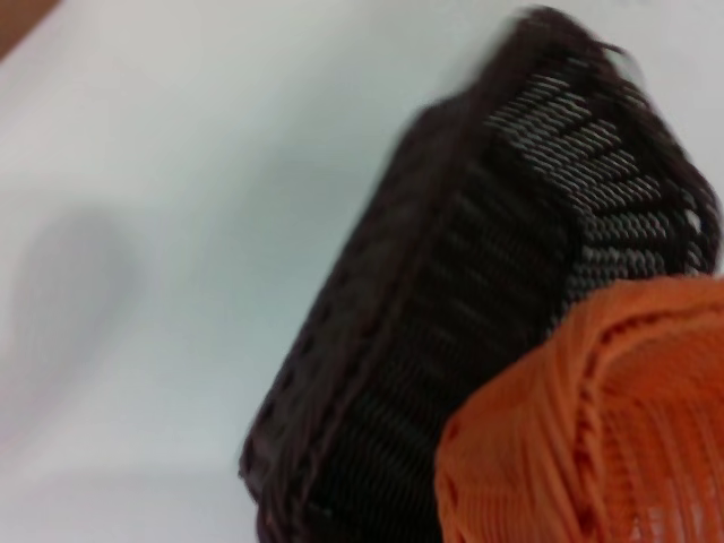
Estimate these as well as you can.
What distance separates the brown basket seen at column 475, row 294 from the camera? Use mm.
391 millimetres.
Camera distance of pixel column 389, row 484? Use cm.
36.5 centimetres.
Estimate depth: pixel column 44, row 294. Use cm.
28.9 centimetres.
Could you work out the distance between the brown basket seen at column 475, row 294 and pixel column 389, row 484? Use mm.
115 millimetres.
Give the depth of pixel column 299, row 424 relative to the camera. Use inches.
10.3 inches.
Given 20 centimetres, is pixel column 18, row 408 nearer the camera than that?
No.
